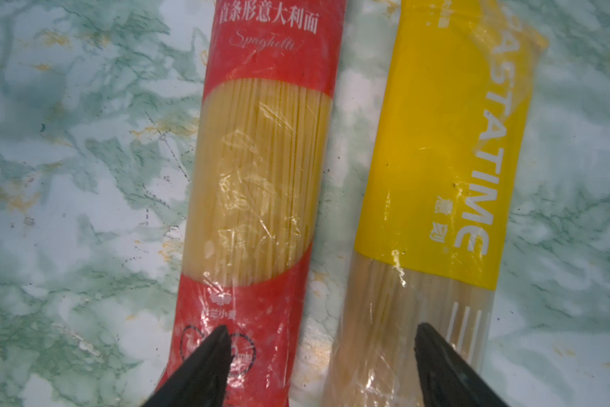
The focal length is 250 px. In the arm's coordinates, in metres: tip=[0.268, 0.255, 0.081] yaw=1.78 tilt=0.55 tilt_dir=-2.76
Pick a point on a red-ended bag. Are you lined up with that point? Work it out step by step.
Red-ended bag: pixel (273, 58)
Going straight down, the gripper lands at: (330, 284)
Offset right in the image ≈ -0.031 m
Offset up in the image ≈ 0.127 m
Image right, in the arm's axes = (cos(yaw), sin(yaw)) = (cos(1.78), sin(1.78)) = (-0.208, 0.978)
Image up, in the arm's axes = (-sin(yaw), cos(yaw)) = (-0.978, -0.208)
Move = offset right * image right + offset up * image up = -0.031 * (-0.208, 0.978) + 0.127 * (-0.978, -0.208) = (-0.118, -0.057) m
Target = tip + move = (0.268, 0.255) + (-0.118, -0.057) = (0.150, 0.198) m
Length of the move = sqrt((-0.118)^2 + (-0.057)^2) = 0.131 m
Lined up (within 0.02 m)? 0.131 >= 0.02, so no
